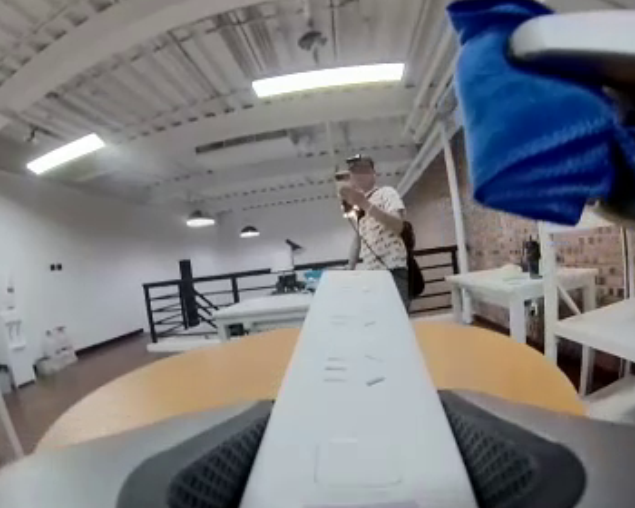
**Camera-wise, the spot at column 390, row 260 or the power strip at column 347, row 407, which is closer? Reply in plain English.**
the power strip at column 347, row 407

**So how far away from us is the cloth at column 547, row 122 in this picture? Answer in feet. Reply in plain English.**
About 0.3 ft.

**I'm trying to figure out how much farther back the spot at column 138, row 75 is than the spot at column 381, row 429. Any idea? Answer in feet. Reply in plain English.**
The gap is 6.7 ft.

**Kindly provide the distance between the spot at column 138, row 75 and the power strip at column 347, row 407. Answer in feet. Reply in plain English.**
Approximately 10.3 ft.

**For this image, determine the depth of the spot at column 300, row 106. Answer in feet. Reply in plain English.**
I'd say 9.4 ft.

